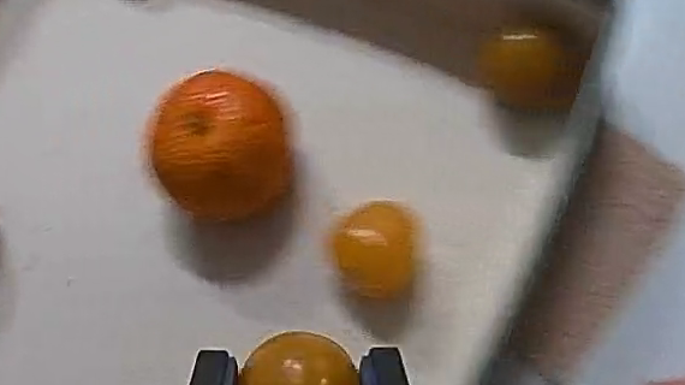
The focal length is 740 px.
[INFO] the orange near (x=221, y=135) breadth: 3 cm
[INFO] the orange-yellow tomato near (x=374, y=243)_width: 2 cm
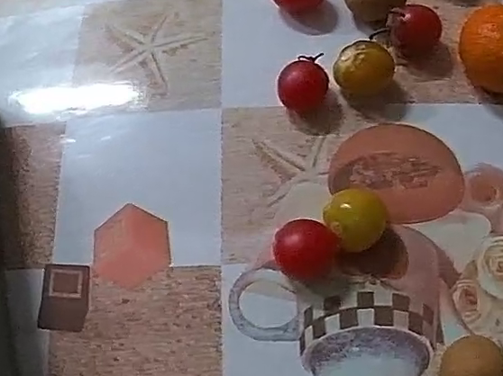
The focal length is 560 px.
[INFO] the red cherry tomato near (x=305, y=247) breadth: 2 cm
